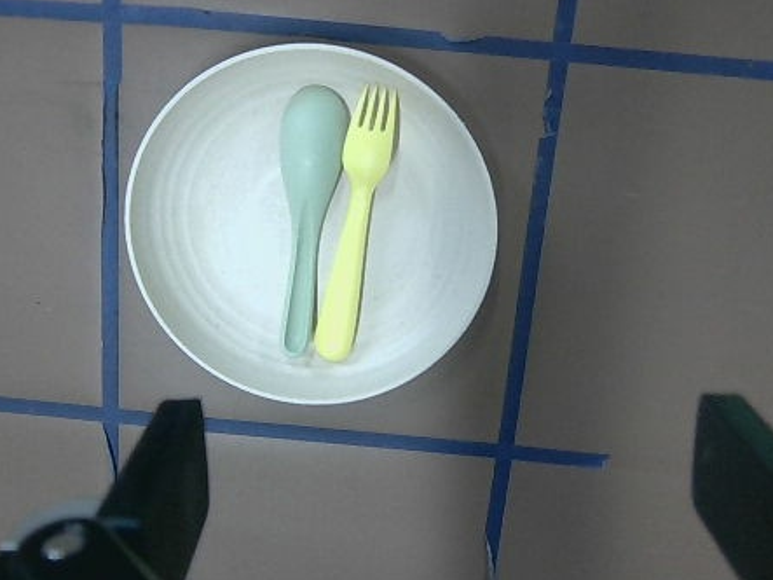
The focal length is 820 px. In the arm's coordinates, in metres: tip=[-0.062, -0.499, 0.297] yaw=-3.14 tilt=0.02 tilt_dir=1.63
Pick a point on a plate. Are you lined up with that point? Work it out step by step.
Plate: at (206, 215)
Spot straight below the gripper: (421, 167)
Error right in the image ≈ -0.120 m
Error up in the image ≈ -0.026 m
Image right, in the arm's axes = (cos(yaw), sin(yaw)) = (cos(-3.14), sin(-3.14)) = (-1.000, -0.002)
Image up, in the arm's axes = (-sin(yaw), cos(yaw)) = (0.002, -1.000)
Move = error right × image right + error up × image up = -0.120 × (-1.000, -0.002) + (-0.026) × (0.002, -1.000) = (0.120, 0.026) m
New position = tip + move = (-0.062, -0.499) + (0.120, 0.026) = (0.058, -0.473) m
Distance to move = √(0.120² + 0.026²) = 0.123 m
Lined up (within 0.02 m)? 0.123 ≥ 0.02, so no
